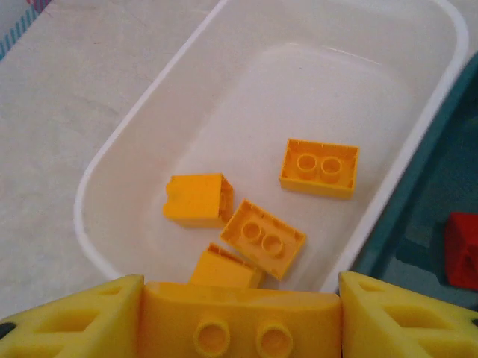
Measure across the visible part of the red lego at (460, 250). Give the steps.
Real size ~ 4.2 cm
Endpoints: (460, 212), (460, 287)
Apparent size = 287 - 212 = 75 px
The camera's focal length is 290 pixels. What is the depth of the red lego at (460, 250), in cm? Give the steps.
Depth = focal length * real size / apparent size = 290 * 4.2 / 75 = 16.2 cm
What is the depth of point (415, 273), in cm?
17.6
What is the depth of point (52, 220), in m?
0.264
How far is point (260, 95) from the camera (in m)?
0.253
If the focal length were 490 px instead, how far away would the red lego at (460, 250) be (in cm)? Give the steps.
Depth = focal length * real size / apparent size = 490 * 4.2 / 75 = 27.4 cm
